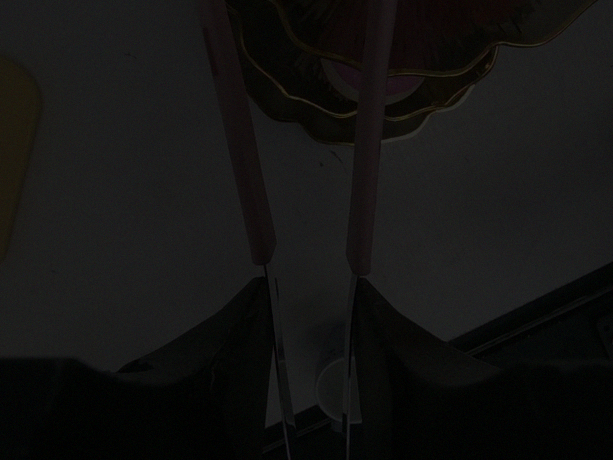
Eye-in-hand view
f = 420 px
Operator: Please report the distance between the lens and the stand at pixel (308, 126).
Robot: 35.8 cm
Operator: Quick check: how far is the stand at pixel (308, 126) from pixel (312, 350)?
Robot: 23.7 cm
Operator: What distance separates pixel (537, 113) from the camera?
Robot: 38.6 cm
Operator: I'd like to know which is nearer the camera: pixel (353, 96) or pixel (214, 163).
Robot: pixel (353, 96)
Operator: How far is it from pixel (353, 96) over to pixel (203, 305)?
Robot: 28.8 cm
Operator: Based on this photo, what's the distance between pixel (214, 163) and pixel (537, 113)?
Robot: 31.3 cm
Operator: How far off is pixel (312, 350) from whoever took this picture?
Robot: 44.8 cm
